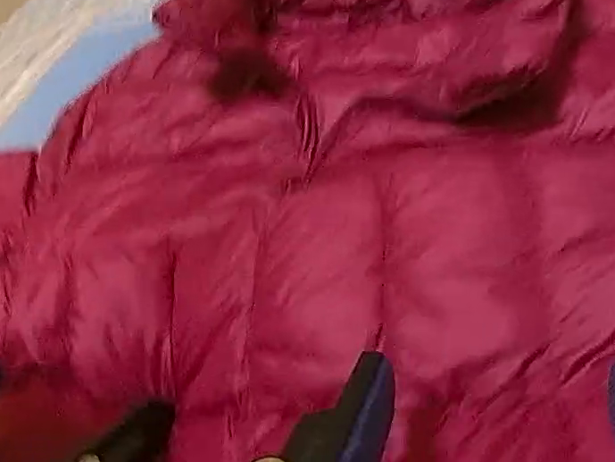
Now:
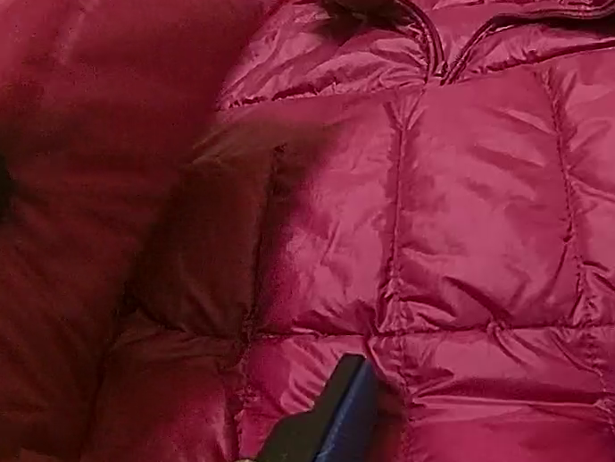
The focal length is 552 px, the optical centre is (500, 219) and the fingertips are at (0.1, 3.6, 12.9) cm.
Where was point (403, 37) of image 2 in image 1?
[282, 106]
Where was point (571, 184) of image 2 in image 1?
[389, 296]
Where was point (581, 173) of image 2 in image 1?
[400, 285]
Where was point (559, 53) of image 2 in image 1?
[415, 144]
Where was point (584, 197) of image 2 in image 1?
[400, 308]
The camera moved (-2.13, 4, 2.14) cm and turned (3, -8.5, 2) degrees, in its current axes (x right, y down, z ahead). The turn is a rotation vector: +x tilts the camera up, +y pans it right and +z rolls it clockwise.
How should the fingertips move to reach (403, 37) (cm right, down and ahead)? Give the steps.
Same point in image 1: (282, 106)
Lens distortion: noticeable, but triangulation still works here
Without the rotation = (282, 106) rotated by (-3, 8.5, -2) degrees = (370, 146)
Parallax in y = 146 - 37 = 109 px
Pixels from centre = 146 - 219 = -73 px
Depth = (focal length * move down - pixels from centre * move ahead) / parallax = (552 * 4 - (-73) * 2.14) / 109 = (2208 - (-156.22)) / 109 = 2364.22 / 109 = 21.7 cm
Right of the camera: about -4.0 cm
Down from the camera: about -7.5 cm
From the fingertips = (right, down, depth) - fingertips = (-4.0, -7.5, 21.7) - (0.1, 3.6, 12.9) = (-4.1, -11.1, 8.8) cm
Between the fingers? no
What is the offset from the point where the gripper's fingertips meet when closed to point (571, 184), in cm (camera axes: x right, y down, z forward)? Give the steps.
Same point in image 1: (389, 296)
Lens distortion: small
Without the rotation = (389, 296) rotated by (-3, 8.5, -2) degrees = (475, 326)
Parallax in y = 326 - 184 = 142 px
Pixels from centre = 326 - 219 = 107 px
Depth = (focal length * move down - pixels from centre * move ahead) / parallax = (552 * 4 - 107 * 2.14) / 142 = (2208 - 228.98) / 142 = 1979.02 / 142 = 13.9 cm
Right of the camera = (x - centre x) * depth / focal length = (571 - 500) * 13.9 / 552 = 1.8 cm
Down from the camera = (y - centre y) * depth / focal length = (184 - 219) * 13.9 / 552 = -0.9 cm
From the fingertips = (right, down, depth) - fingertips = (1.8, -0.9, 13.9) - (0.1, 3.6, 12.9) = (1.7, -4.5, 1.0) cm
Between the fingers? no
